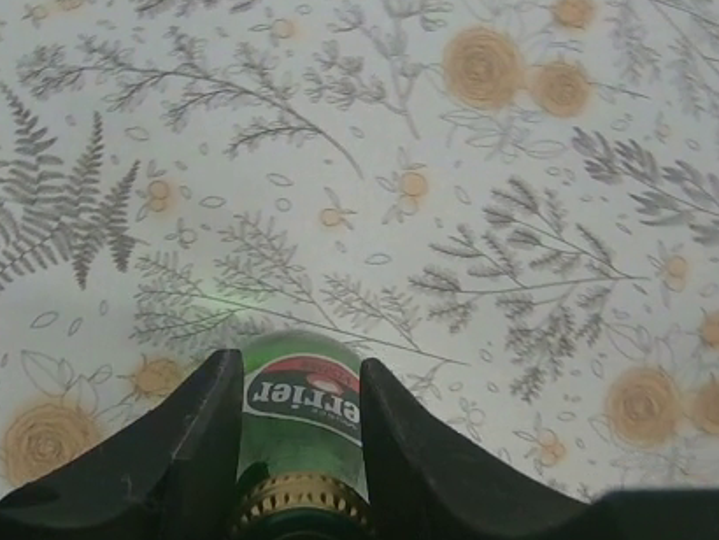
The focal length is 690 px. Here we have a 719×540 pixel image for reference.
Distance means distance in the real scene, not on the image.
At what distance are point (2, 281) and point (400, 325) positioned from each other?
18.0 cm

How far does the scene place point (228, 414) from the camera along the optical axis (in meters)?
0.116

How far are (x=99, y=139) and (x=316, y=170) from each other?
0.099 metres

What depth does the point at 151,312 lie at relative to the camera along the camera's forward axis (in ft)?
0.987

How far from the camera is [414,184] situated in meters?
0.327

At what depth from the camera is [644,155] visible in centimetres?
35.0

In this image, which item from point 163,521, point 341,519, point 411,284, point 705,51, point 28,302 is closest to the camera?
point 163,521

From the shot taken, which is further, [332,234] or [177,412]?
[332,234]

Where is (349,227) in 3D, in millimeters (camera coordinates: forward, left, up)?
(320, 5, 20)

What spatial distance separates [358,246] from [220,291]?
0.067m

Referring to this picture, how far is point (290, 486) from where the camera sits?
0.349 feet

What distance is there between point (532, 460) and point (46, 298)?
0.237 metres

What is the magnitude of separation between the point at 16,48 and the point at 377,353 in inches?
8.35

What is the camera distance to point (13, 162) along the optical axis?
0.956ft

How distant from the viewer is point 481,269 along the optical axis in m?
0.332

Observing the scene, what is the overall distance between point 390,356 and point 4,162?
0.194m

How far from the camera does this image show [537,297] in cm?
33.7

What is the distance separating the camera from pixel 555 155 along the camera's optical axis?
0.341 metres

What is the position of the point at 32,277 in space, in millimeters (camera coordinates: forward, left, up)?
(291, 144, -3)

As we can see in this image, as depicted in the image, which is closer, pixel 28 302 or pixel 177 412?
pixel 177 412

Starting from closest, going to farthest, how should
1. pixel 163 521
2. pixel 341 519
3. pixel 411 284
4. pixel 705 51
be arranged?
pixel 163 521 < pixel 341 519 < pixel 411 284 < pixel 705 51

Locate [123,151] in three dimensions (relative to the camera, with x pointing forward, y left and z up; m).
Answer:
(0.301, 0.105, 0.053)

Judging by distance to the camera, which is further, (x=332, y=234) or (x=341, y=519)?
(x=332, y=234)
